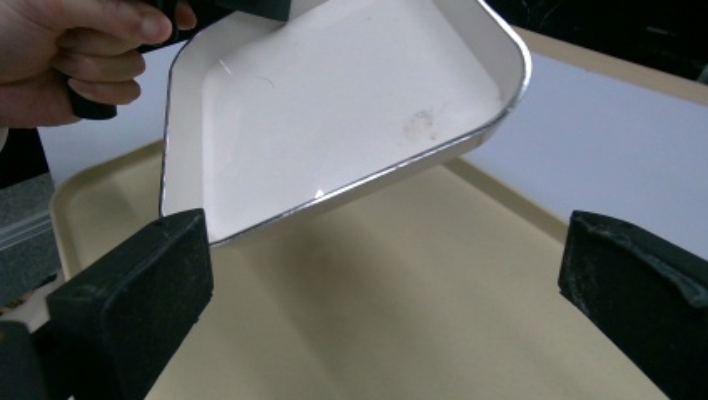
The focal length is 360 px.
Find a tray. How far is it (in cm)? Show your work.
Pixel: (328, 102)
Edges: (166, 147), (516, 37)
Span in the image = √((516 − 166)² + (147 − 37)²) = 367 px
True span ≈ 15.3 cm
Distance = focal length × true span ÷ span in the image = 360 × 15.3 ÷ 367 = 15.0 cm
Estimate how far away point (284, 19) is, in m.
0.207
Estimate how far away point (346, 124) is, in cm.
15.5
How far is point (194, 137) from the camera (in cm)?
18.3
